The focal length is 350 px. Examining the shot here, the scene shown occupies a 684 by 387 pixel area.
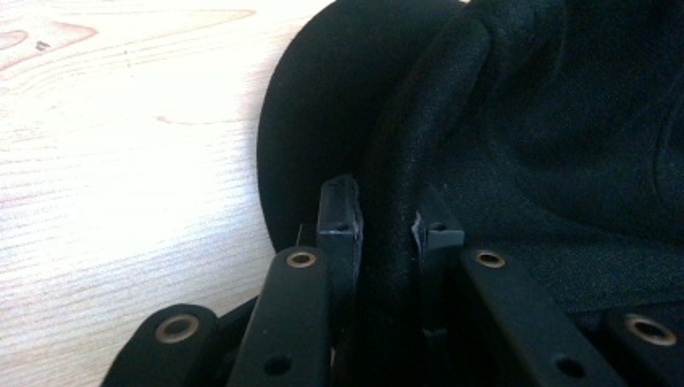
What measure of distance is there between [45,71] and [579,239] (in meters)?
0.244

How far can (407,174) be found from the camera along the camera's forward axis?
84 millimetres

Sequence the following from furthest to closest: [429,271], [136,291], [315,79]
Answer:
[315,79], [136,291], [429,271]

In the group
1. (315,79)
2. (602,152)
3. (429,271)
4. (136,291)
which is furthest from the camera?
(602,152)

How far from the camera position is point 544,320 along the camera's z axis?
5.6 centimetres

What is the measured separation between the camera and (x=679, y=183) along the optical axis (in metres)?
0.170

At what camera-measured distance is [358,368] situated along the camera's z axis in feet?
0.258

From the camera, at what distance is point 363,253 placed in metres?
0.084

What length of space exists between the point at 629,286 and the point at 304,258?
0.152m

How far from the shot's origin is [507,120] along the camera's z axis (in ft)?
0.535

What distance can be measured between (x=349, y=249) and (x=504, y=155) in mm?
117

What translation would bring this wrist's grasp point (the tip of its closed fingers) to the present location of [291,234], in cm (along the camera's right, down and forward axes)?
(-2.9, 0.8, 2.0)

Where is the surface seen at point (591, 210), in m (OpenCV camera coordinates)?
(0.118, 0.008, 0.165)

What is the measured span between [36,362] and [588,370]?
0.150 m

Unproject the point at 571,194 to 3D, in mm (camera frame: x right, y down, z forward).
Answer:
(109, 0, 165)

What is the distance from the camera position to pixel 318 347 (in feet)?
0.171

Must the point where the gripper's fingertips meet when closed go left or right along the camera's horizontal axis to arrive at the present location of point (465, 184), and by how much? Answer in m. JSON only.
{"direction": "right", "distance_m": 0.047}

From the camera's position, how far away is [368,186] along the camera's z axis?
0.088 m

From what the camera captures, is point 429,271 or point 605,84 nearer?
point 429,271

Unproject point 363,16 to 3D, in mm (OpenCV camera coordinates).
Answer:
(9, -78, 154)

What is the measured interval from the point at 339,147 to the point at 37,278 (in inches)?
4.60

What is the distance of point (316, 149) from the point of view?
144mm

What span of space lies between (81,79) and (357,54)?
0.383ft

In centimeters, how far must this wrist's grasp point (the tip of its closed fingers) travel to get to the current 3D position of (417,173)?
3.2

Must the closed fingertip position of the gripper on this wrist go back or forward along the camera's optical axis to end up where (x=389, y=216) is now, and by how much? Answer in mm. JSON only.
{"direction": "back", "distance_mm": 31}

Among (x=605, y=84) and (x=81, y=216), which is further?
(x=605, y=84)

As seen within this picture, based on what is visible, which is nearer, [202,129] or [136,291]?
[136,291]
